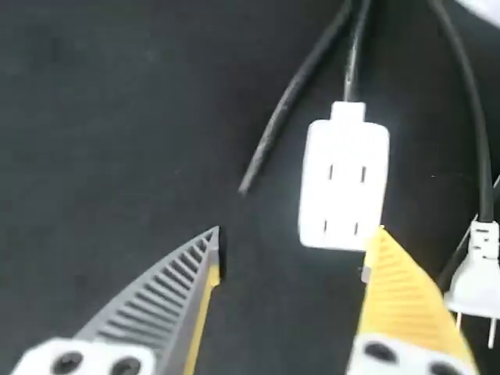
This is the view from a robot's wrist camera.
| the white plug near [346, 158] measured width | 1.2 inches |
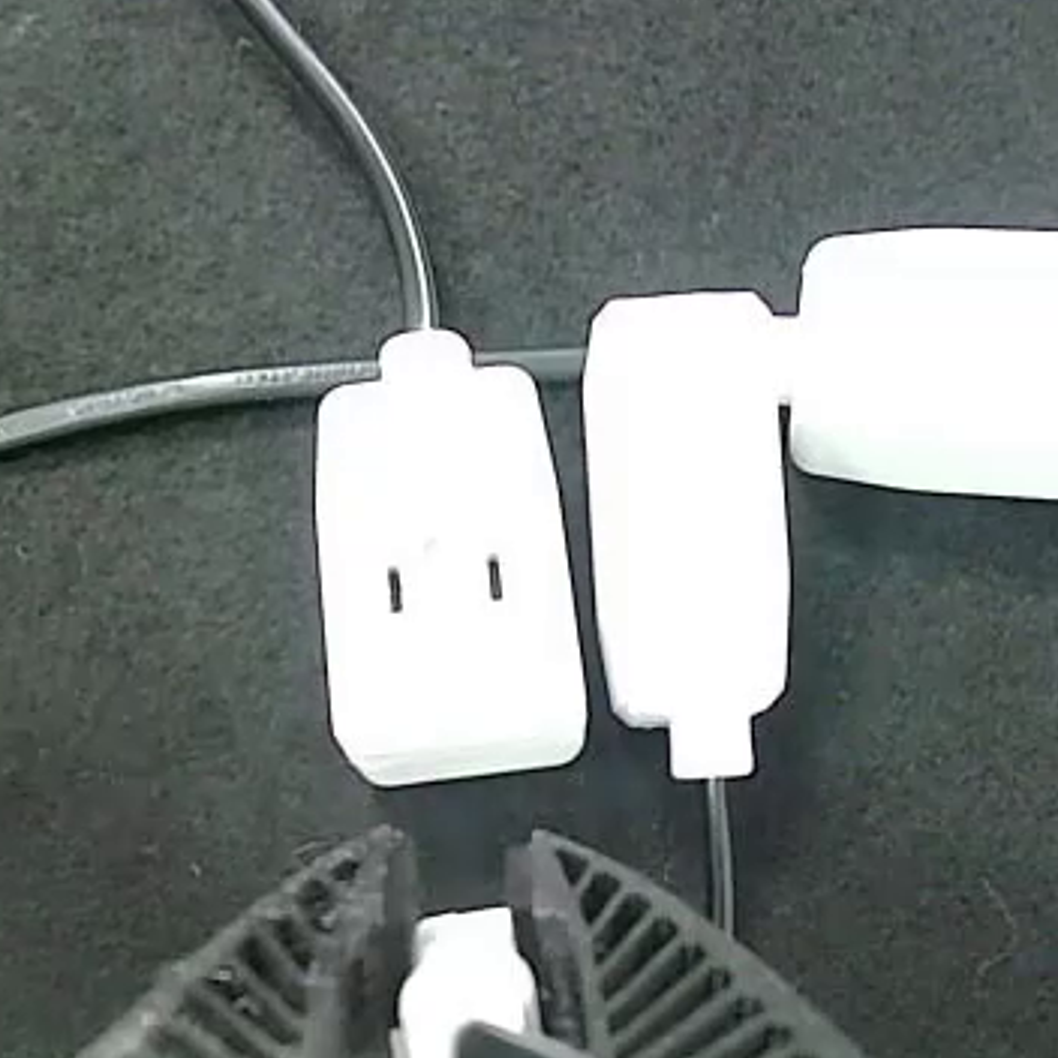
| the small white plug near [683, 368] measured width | 0.9 inches |
